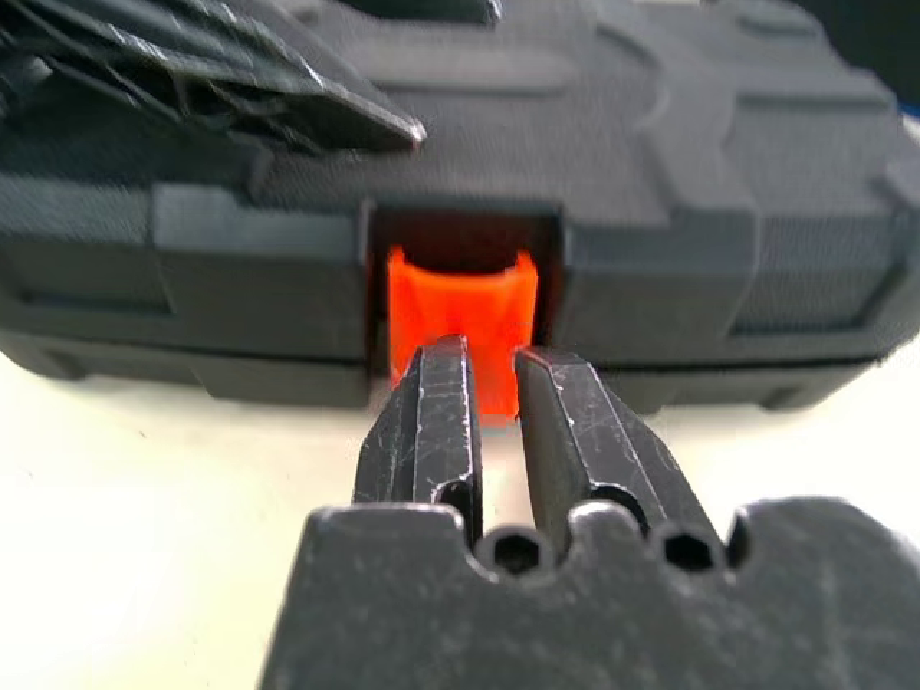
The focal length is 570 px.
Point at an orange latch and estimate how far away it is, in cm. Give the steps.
Pixel: (490, 308)
Opposite edges: (389, 333), (530, 336)
Span in the image = √((530 - 389)² + (336 - 333)²) = 141 px
Physical span ≈ 2.8 cm
Distance = focal length × physical span / span in the image = 570 × 2.8 / 141 = 11.3 cm
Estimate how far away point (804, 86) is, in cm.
14.9
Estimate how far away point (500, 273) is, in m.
0.115
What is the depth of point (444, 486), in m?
0.063
